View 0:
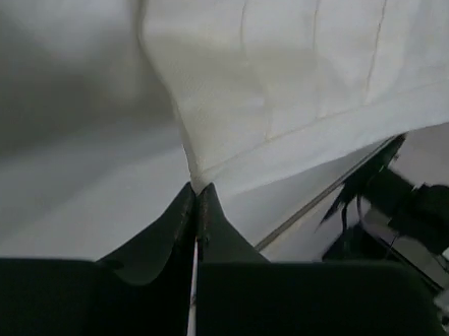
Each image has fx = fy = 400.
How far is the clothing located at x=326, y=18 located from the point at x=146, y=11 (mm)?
The real-world distance between the clothing located at x=326, y=18 and the point at x=146, y=11 is approximately 116 mm.
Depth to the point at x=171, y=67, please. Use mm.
The camera sees the point at x=171, y=67 at a depth of 149 mm.
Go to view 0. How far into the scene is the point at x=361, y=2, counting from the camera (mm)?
Looking through the camera, the point at x=361, y=2 is about 222 mm away.
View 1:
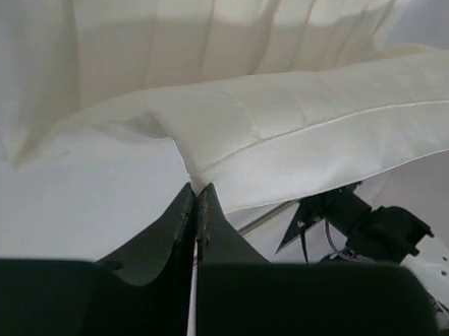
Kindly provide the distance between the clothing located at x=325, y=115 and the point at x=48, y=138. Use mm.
Taking depth into account, the clothing located at x=325, y=115 and the point at x=48, y=138 are 152 mm apart.
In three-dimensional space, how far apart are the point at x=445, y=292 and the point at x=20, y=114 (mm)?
A string stretched from the point at x=445, y=292 to the point at x=20, y=114 would measure 546 mm.
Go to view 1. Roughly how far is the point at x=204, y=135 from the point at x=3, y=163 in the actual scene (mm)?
Taking depth into account, the point at x=204, y=135 and the point at x=3, y=163 are 125 mm apart.
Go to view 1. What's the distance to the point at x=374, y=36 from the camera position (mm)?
The camera sees the point at x=374, y=36 at a depth of 430 mm.
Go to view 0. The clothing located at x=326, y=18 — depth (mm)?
From the lens, the clothing located at x=326, y=18 is about 207 mm away.
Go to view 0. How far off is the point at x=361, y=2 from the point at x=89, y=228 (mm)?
The distance from the point at x=89, y=228 to the point at x=361, y=2 is 190 mm.
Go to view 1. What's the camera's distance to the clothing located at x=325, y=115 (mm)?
Measured from the camera, the clothing located at x=325, y=115 is 206 mm away.
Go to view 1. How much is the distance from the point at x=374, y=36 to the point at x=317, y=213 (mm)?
The real-world distance between the point at x=374, y=36 and the point at x=317, y=213 is approximately 310 mm.
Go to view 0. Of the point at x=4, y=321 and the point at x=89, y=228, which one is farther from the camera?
Of the point at x=89, y=228 and the point at x=4, y=321, the one farther from the camera is the point at x=89, y=228.
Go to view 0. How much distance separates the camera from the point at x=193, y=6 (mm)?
The distance between the lens and the point at x=193, y=6 is 142 mm.
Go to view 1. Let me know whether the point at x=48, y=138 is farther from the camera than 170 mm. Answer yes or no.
yes
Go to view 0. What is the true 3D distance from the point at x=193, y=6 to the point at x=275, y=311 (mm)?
The straight-line distance between the point at x=193, y=6 and the point at x=275, y=311 is 131 mm.
